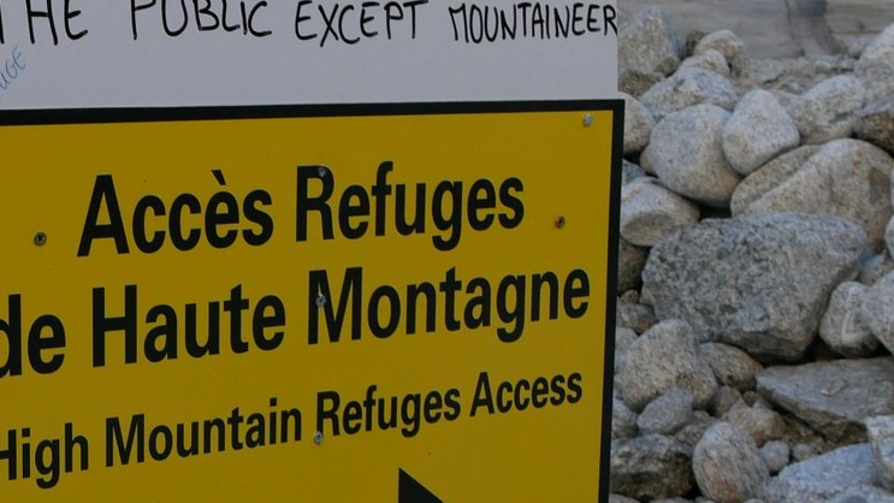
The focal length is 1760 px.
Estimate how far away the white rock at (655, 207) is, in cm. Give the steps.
Edges: (620, 212), (699, 212)
Real span ≈ 29.7 cm
Span in the image = 699 - 620 = 79 px
Distance from the camera = focal length * real span / span in the image = 1760 * 29.7 / 79 = 661.7 cm
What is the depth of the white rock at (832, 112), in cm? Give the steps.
Edges: (791, 104), (862, 104)
Real span ≈ 26.8 cm
Span in the image = 862 - 791 = 71 px
Distance from the camera = focal length * real span / span in the image = 1760 * 26.8 / 71 = 664.3 cm
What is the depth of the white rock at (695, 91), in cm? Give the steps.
Edges: (642, 95), (734, 84)
Real span ≈ 38.3 cm
Span in the image = sqrt((734 - 642)^2 + (95 - 84)^2) = 93 px
Distance from the camera = focal length * real span / span in the image = 1760 * 38.3 / 93 = 724.8 cm
